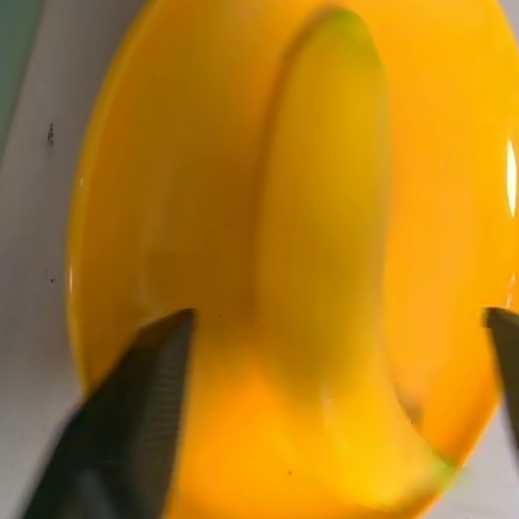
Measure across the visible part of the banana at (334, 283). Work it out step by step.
True span: about 13.5 cm
Edges: (295, 46), (371, 507)
Span in the image = sqrt((371 - 295)^2 + (507 - 46)^2) = 467 px
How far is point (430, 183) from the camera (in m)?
0.182
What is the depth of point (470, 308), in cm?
20.0
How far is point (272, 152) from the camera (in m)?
0.132
